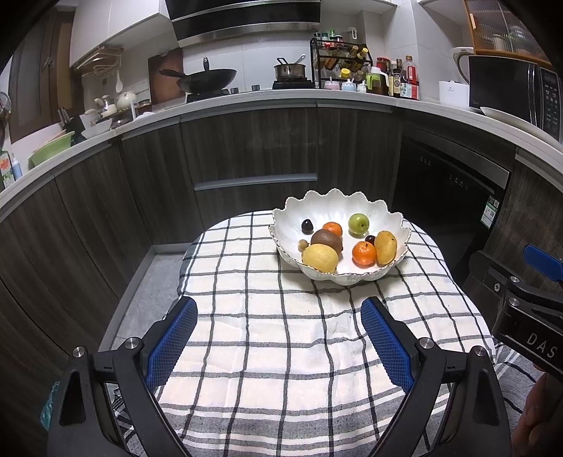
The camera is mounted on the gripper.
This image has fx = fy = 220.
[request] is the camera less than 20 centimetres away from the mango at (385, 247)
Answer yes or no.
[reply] No
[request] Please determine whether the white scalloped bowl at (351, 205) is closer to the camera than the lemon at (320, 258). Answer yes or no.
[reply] No
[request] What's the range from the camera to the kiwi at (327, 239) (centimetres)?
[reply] 39.3 centimetres
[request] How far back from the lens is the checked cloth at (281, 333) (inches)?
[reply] 12.0 inches
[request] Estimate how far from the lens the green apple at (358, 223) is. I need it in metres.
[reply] 0.450 metres
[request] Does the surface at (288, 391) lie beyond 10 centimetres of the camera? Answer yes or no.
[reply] Yes
